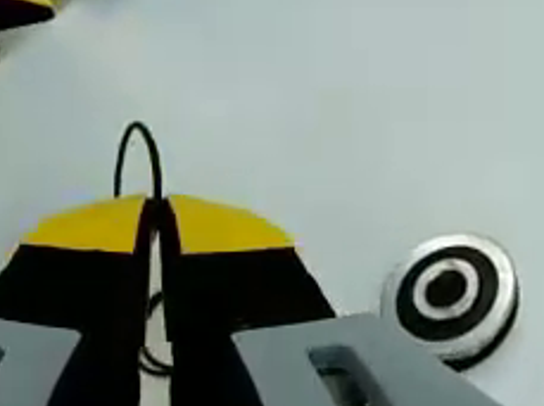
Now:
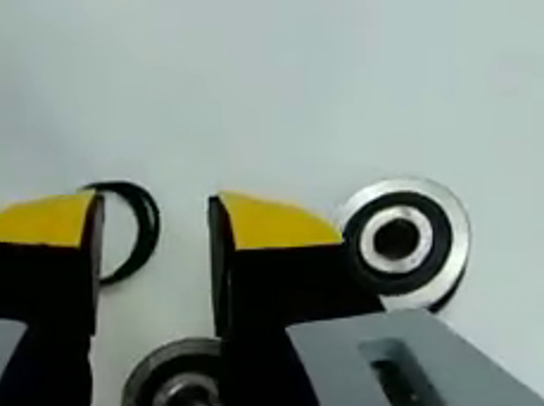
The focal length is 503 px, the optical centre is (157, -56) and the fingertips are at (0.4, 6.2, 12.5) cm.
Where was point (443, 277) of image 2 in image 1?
[489, 322]
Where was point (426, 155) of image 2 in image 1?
[473, 210]
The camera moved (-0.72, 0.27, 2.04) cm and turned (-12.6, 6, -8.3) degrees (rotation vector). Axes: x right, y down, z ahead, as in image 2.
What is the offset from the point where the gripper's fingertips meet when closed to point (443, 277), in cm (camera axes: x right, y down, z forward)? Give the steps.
In image 1: (489, 322)
Lens distortion: too large to triangulate
Depth ≈ 9.2 cm
Right of the camera ≈ 7.3 cm
Down from the camera ≈ 8.5 cm
Offset = (right, down, depth) − fingertips = (7.3, 8.5, 9.2) − (0.4, 6.2, 12.5) = (6.9, 2.3, -3.3) cm
Would the fingertips close on that exact spot? no
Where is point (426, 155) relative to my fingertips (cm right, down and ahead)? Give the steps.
In image 1: (473, 210)
Lens distortion: too large to triangulate
Depth ≈ 13.9 cm
Right of the camera ≈ 8.9 cm
Down from the camera ≈ 7.0 cm
Offset = (right, down, depth) − fingertips = (8.9, 7.0, 13.9) − (0.4, 6.2, 12.5) = (8.5, 0.8, 1.4) cm
Would the fingertips close on that exact spot? no
